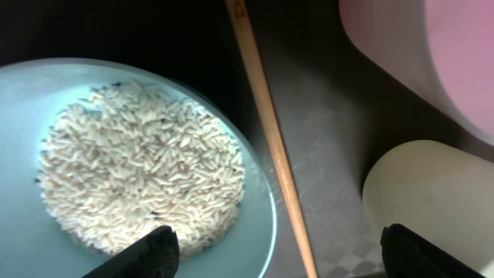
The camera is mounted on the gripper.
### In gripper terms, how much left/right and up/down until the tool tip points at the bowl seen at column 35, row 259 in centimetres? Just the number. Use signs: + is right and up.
[-10.3, -3.0]

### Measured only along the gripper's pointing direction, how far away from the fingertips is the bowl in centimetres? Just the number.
1.8

